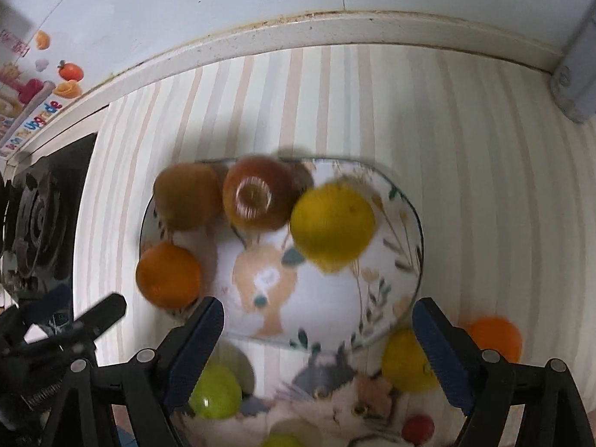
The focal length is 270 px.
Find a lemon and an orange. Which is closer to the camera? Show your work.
Lemon: at (331, 220), depth ≈ 17.4 cm
Orange: at (168, 272), depth ≈ 20.0 cm
Depths: 17.4 < 20.0
Answer: lemon
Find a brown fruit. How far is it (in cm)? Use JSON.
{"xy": [188, 189], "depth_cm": 20.0}
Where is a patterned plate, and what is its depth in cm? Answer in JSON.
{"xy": [276, 297], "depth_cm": 23.0}
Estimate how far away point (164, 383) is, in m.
0.060
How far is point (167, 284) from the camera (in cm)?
19.7
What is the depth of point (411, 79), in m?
0.249
